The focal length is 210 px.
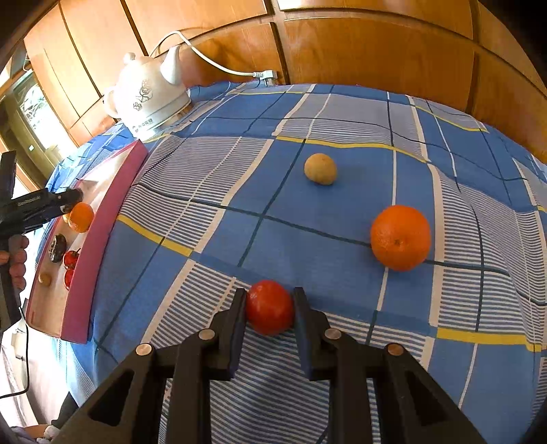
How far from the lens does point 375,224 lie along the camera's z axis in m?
0.11

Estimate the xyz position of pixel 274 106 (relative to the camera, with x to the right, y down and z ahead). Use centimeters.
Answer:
(0.8, -19.4, 26.5)

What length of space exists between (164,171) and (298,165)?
15.8cm

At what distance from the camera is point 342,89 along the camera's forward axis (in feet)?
0.88

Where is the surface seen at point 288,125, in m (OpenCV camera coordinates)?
(0.023, -0.136, 0.226)

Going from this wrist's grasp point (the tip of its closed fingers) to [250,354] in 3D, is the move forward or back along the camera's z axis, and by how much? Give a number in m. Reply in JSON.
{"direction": "back", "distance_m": 0.025}

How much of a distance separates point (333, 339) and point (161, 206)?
191 millimetres

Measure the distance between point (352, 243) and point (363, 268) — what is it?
20 mm

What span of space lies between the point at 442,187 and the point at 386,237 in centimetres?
9.7

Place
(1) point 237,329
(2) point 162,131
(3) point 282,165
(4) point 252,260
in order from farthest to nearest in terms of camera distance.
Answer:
(2) point 162,131
(3) point 282,165
(4) point 252,260
(1) point 237,329

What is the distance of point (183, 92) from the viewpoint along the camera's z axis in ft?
1.05

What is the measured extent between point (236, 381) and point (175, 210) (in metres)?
0.15

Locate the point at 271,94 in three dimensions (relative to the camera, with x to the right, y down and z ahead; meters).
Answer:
(0.004, -0.249, 0.300)

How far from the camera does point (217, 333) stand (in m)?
0.08

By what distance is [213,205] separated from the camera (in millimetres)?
175

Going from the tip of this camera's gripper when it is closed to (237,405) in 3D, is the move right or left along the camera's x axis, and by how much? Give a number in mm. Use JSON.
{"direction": "left", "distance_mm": 18}

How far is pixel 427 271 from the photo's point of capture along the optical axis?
10.8 centimetres

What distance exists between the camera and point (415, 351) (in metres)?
0.08

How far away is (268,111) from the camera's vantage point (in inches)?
10.18

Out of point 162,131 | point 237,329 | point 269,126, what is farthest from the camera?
point 162,131

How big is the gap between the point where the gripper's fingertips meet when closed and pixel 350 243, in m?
0.06

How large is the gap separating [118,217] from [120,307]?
0.12 meters

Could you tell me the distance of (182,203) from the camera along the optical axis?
185mm

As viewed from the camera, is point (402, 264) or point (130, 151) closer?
point (402, 264)

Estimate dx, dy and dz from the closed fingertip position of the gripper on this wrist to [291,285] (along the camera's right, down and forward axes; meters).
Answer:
(0.013, -0.008, -0.004)

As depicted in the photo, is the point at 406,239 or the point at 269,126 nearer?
the point at 406,239

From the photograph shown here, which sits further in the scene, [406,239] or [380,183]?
[380,183]
